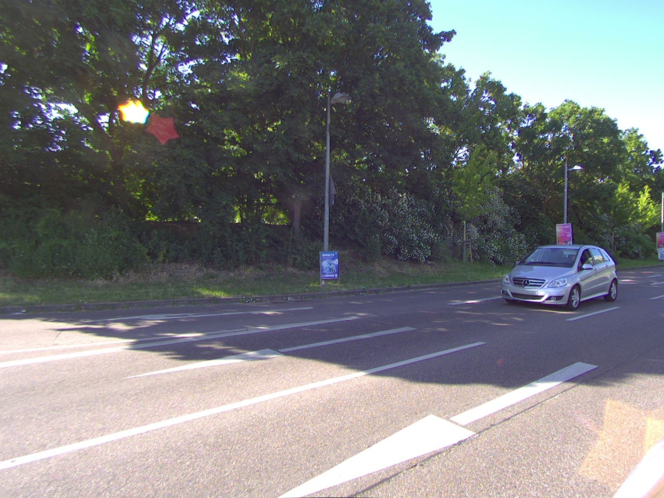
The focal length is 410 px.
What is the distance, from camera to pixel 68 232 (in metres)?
12.6

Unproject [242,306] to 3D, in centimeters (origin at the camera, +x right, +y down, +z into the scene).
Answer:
(-223, 137, 1027)

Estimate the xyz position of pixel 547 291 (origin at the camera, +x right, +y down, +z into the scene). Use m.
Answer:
(5.27, 0.99, 10.07)

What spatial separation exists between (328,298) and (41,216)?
8998 millimetres

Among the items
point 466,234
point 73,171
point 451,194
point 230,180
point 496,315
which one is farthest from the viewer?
point 451,194

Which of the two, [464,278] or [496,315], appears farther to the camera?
[464,278]

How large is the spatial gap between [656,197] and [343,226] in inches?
2079

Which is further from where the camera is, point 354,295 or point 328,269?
point 328,269

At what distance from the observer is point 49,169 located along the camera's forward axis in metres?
14.6

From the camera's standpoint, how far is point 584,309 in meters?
9.70

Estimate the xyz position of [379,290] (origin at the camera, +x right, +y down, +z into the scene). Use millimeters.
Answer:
(1580, 1341, 13745)

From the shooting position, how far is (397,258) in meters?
20.4

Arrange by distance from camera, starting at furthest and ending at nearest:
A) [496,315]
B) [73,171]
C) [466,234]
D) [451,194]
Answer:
[451,194] → [466,234] → [73,171] → [496,315]

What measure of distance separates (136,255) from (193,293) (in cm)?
311

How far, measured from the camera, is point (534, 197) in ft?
106

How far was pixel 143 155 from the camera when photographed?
11642 mm

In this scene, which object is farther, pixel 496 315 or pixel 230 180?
pixel 230 180

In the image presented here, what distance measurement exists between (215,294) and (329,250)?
6.29 metres

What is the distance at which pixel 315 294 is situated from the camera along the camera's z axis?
40.7 feet

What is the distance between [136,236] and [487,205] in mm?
20665

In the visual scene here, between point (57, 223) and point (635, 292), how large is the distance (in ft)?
61.3

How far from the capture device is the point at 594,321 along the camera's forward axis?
325 inches

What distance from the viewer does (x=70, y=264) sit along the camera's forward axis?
1174cm
